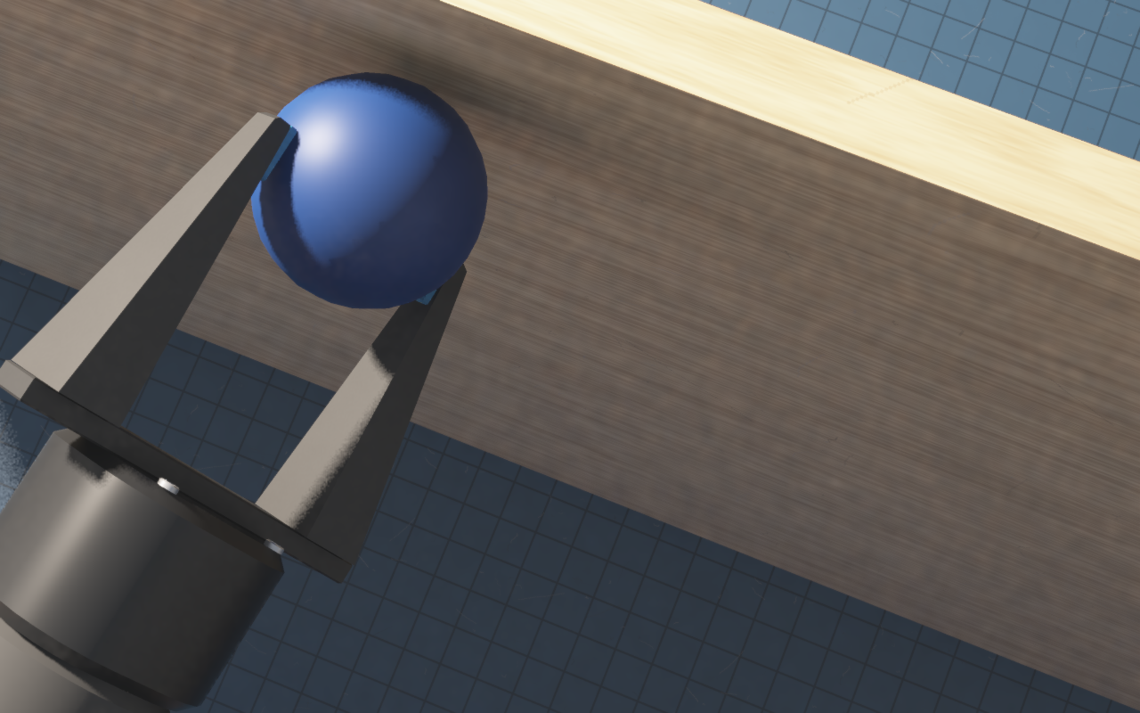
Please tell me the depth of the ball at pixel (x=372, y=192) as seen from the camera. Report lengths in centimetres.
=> 42.2 centimetres
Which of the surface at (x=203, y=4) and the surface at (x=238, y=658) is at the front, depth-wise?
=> the surface at (x=203, y=4)
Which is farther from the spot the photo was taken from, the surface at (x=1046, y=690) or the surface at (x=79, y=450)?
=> the surface at (x=1046, y=690)
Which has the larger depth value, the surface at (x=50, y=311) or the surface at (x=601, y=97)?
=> the surface at (x=50, y=311)
